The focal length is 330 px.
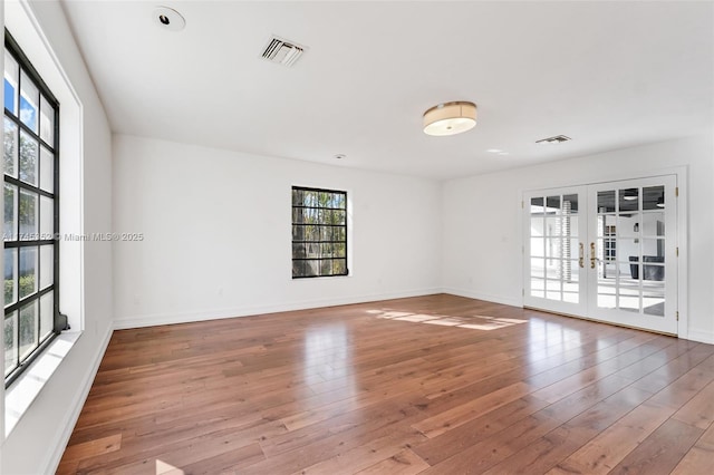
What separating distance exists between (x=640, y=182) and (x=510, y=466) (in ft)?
15.2

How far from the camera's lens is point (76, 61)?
88.7 inches

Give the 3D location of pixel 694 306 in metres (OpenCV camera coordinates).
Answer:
(4.24, 0.86, 4.09)

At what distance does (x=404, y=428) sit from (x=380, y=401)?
37 cm

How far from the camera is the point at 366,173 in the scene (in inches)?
253

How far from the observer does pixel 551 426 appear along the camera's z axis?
217cm

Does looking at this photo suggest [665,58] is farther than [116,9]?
Yes

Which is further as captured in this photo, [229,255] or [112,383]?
[229,255]

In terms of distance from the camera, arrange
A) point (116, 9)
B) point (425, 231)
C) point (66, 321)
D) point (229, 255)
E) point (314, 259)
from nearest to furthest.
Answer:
point (116, 9) → point (66, 321) → point (229, 255) → point (314, 259) → point (425, 231)

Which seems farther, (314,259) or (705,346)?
(314,259)

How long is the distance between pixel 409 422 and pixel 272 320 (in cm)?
309

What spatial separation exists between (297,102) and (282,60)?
731mm

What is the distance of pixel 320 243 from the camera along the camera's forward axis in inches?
239

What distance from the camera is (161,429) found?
210 cm

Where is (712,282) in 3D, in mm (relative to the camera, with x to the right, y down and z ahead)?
(4321, 549, 3959)

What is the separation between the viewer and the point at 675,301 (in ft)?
13.8

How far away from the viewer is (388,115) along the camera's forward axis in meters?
3.49

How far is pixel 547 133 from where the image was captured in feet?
13.1

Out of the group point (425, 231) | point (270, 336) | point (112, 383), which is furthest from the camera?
point (425, 231)

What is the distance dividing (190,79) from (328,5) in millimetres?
1523

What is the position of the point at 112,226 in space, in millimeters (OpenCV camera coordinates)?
(-3120, -135, 4148)

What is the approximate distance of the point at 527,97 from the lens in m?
3.02

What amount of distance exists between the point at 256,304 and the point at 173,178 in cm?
223
